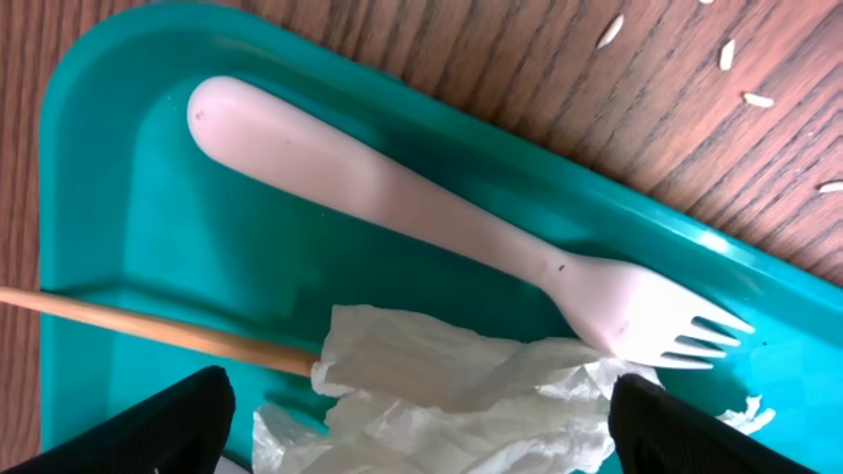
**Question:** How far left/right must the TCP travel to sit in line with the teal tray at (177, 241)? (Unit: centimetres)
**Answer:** 7 cm left

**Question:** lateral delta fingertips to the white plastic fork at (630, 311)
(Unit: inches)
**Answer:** 2 in right

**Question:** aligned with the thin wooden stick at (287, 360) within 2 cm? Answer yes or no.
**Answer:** no

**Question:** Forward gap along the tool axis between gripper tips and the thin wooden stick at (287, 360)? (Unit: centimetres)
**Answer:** about 3 cm

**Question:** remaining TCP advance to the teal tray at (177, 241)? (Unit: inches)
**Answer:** about 2 in

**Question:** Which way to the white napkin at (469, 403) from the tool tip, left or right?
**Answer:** right

